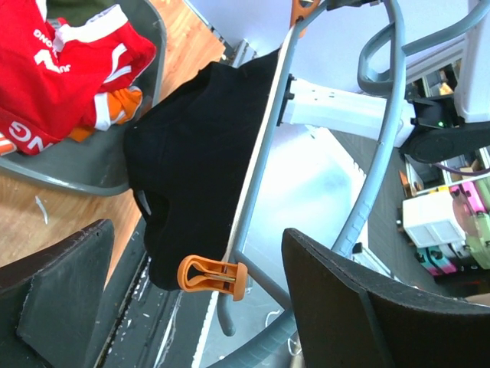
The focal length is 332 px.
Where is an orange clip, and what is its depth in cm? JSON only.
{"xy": [213, 276], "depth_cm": 18.3}
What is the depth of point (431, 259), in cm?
360.2
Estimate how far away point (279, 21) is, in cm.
75.9
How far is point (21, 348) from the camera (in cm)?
7.3
